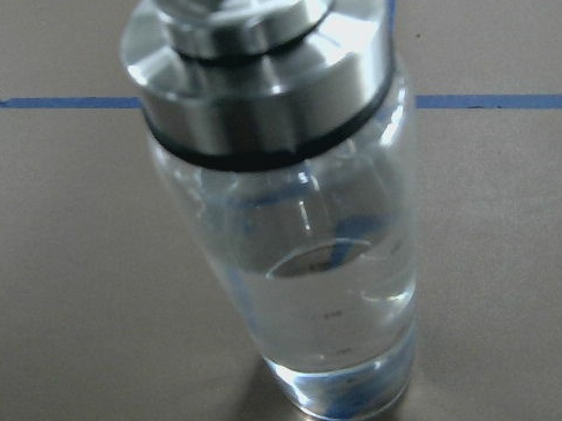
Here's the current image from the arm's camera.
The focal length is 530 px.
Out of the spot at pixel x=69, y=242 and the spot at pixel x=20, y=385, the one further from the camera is the spot at pixel x=69, y=242.
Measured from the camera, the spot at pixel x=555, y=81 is 29.2 cm away.
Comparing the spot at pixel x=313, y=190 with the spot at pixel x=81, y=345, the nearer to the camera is the spot at pixel x=313, y=190.
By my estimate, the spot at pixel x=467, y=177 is 26.7 cm from the camera.
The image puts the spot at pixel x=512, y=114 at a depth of 28.4 cm.
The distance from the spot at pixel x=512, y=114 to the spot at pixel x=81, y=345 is 24.6 cm.
